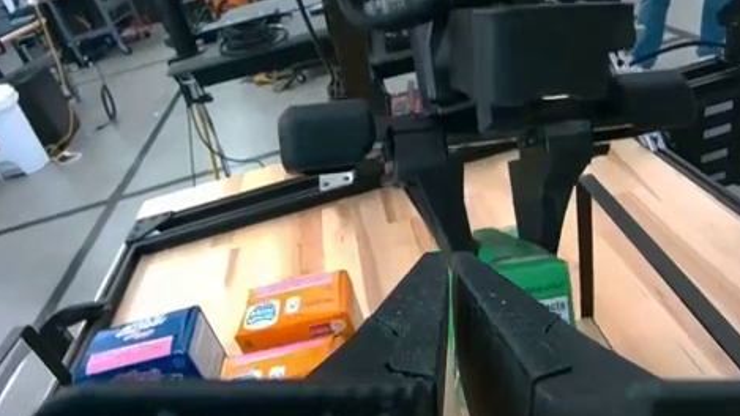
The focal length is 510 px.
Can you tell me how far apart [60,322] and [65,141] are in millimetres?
4052

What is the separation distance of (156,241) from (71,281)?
2.063 m

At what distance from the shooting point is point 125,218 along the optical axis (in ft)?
9.542

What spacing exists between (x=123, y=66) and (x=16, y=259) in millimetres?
3238

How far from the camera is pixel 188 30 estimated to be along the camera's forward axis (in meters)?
1.120

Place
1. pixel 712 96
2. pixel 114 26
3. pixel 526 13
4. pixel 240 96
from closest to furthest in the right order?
pixel 526 13
pixel 712 96
pixel 240 96
pixel 114 26

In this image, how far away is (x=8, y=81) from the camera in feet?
13.075

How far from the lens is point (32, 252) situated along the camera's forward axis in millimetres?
2836

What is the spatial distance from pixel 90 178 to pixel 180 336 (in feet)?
11.929

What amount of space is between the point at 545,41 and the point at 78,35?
6.364 meters

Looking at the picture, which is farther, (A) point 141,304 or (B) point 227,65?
(B) point 227,65

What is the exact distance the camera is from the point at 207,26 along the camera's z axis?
1215 mm

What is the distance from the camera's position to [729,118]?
0.745 m

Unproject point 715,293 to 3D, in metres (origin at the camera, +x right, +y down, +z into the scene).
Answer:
(0.315, 0.079, 0.447)

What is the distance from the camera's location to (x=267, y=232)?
73.6cm

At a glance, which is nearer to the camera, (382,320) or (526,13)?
(382,320)

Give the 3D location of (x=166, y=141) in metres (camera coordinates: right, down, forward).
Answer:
(-1.456, -0.486, 3.751)

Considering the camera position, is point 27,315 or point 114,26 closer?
point 27,315

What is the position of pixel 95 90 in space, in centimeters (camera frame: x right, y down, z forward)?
(-272.4, -117.6, 519.4)

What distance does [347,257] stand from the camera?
0.642m

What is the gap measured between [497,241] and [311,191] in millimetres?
548

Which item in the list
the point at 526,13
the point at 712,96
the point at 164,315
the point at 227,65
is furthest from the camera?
the point at 227,65

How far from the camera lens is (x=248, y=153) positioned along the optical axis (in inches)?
123.34
